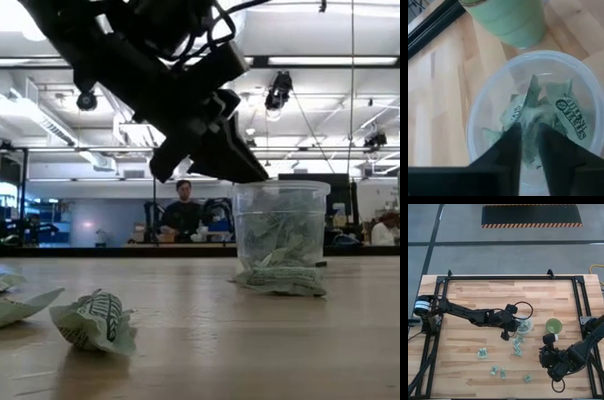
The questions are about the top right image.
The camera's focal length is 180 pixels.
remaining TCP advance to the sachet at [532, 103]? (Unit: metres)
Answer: 0.030 m
